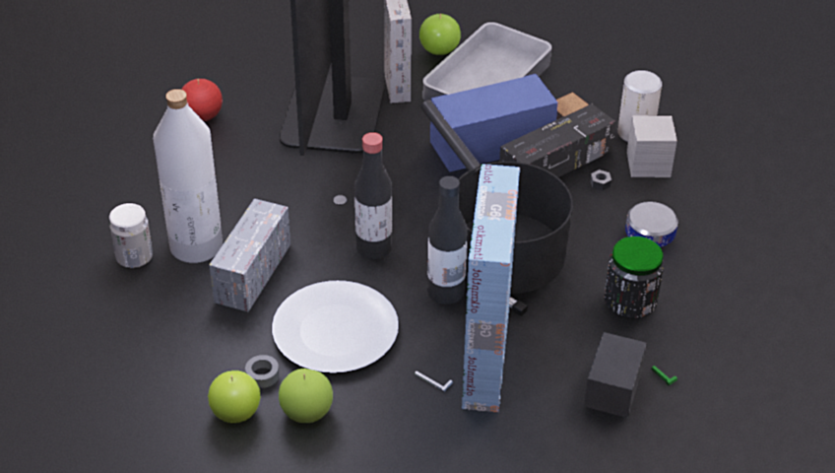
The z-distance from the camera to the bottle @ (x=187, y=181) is 218cm.
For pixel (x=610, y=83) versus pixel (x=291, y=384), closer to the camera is pixel (x=291, y=384).
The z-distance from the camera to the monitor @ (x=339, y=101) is 254cm.
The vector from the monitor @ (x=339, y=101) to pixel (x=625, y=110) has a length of 52cm.
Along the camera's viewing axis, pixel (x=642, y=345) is 208cm out.
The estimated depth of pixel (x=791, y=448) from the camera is 202cm.
